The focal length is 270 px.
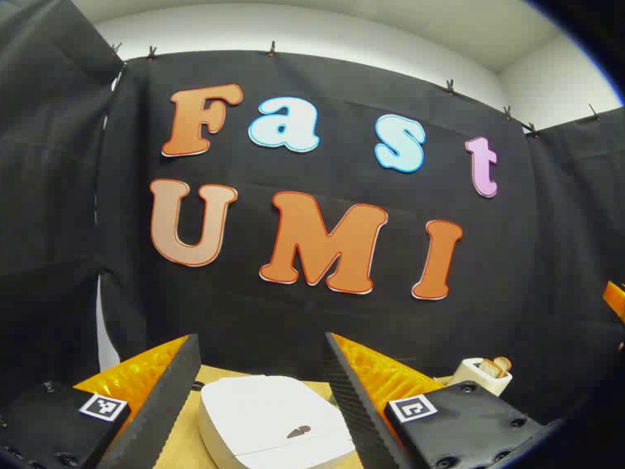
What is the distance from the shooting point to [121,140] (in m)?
0.736

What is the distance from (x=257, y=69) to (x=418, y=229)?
2.811 feet

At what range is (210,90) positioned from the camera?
758 millimetres

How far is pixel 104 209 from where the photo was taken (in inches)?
28.46

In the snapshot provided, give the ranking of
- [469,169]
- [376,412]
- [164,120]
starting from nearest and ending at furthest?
[376,412] → [164,120] → [469,169]

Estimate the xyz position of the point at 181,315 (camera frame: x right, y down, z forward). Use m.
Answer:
(-0.422, 0.312, 0.752)

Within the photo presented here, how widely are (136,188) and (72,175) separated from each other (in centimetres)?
25.1

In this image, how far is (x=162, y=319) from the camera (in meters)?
0.769

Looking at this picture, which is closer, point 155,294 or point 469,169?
point 155,294

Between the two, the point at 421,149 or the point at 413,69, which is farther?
the point at 413,69

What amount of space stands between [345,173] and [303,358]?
26.30 inches

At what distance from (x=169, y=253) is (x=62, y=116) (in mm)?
660

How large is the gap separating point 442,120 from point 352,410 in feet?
3.509

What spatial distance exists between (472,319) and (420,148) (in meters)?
0.710

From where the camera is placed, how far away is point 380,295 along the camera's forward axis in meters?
0.780

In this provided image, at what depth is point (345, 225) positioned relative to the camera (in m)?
0.763

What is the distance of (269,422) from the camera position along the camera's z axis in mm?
328

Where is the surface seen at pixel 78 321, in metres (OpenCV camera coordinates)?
(-0.781, 0.357, 0.587)

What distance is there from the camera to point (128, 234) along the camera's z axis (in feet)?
2.519

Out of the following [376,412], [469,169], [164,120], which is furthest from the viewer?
[469,169]

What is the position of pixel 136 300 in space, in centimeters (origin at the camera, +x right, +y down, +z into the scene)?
(-64.6, 29.2, 79.2)

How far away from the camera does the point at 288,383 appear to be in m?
0.447

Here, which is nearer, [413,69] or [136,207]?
[136,207]
